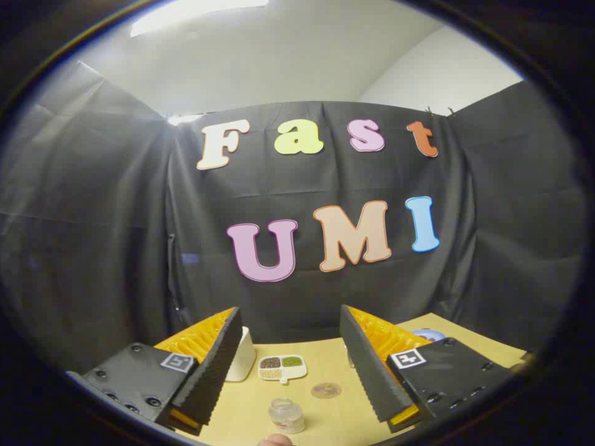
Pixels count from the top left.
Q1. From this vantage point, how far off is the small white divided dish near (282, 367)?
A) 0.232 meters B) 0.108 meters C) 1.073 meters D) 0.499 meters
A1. D

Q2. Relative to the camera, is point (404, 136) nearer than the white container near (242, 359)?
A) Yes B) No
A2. B

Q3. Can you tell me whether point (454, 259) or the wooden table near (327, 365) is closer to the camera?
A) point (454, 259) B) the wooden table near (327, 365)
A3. B

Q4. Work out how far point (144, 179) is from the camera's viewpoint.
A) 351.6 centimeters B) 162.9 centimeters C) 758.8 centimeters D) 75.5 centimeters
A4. D

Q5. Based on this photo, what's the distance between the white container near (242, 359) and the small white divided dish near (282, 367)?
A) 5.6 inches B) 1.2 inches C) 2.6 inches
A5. A

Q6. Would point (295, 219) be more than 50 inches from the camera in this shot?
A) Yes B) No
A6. B

